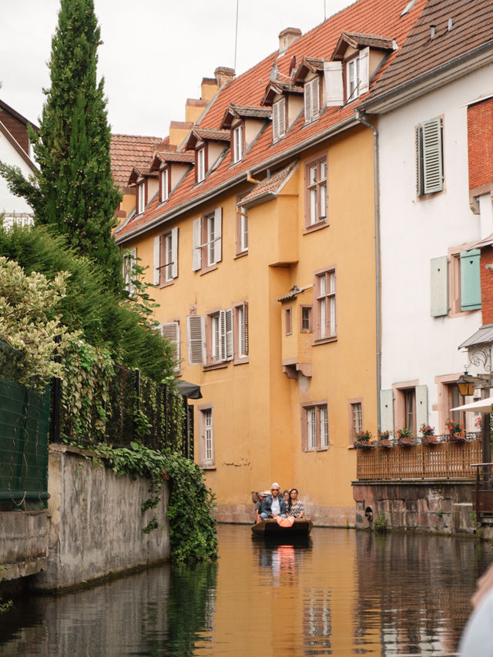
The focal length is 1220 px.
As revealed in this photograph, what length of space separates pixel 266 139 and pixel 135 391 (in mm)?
24514

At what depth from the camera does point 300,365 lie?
35.2m

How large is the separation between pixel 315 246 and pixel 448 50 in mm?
7782

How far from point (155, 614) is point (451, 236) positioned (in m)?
20.1

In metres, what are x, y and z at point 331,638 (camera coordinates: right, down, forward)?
(0.60, 2.17, 8.54)

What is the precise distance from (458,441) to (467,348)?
2170 millimetres

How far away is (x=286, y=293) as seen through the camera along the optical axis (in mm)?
36500

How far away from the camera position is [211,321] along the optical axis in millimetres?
41625

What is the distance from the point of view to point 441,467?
90.6 ft

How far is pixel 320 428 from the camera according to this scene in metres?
35.0

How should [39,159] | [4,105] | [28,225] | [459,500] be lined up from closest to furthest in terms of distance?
1. [28,225]
2. [39,159]
3. [459,500]
4. [4,105]

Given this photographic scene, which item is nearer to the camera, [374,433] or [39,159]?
[39,159]

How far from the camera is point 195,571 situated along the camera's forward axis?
16062 millimetres

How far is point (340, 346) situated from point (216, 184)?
31.8ft

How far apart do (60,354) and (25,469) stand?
1.65 meters

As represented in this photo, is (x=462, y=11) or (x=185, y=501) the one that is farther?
(x=462, y=11)

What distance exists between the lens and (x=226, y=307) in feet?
132

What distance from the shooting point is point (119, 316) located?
1898 centimetres

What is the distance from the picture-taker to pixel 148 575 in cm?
1506

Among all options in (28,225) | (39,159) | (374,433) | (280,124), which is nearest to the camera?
(28,225)

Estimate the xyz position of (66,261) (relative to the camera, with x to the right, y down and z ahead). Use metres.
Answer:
(-2.53, -0.94, 17.14)

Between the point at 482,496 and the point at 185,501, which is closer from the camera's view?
the point at 185,501

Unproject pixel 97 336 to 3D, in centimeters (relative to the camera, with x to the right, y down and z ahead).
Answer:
(-216, 12, 1767)
